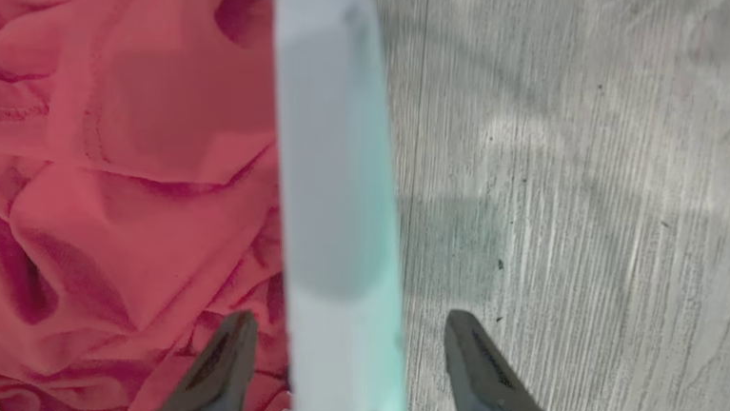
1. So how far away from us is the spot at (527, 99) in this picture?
199 millimetres
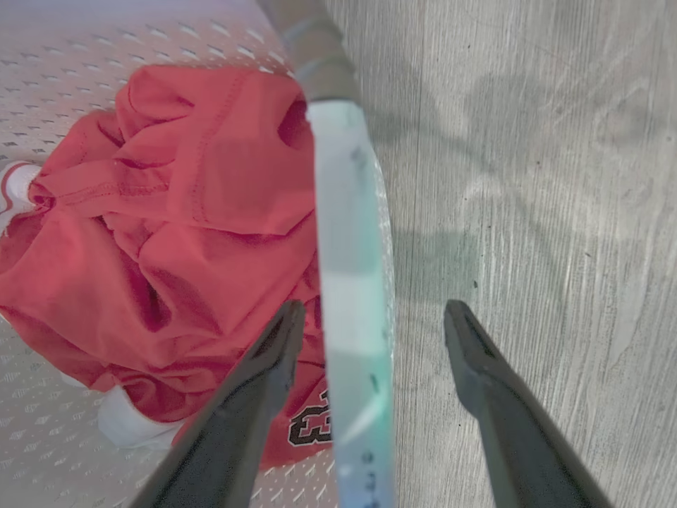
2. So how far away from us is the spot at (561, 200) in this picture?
192 millimetres
